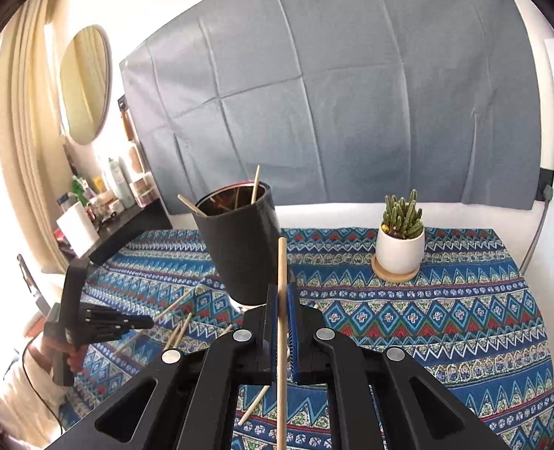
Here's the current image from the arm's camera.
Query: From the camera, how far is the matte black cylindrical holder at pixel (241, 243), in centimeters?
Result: The depth is 26.6 centimeters.
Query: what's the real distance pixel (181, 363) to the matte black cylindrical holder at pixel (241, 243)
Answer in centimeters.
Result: Around 20.7 centimeters, point to point.
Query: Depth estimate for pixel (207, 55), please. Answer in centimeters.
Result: Looks like 42.7 centimeters.
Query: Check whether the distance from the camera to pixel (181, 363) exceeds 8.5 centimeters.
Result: no
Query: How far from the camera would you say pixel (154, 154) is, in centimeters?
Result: Maybe 65.8 centimeters.
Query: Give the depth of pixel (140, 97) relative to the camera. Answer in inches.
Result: I'd estimate 21.7 inches.
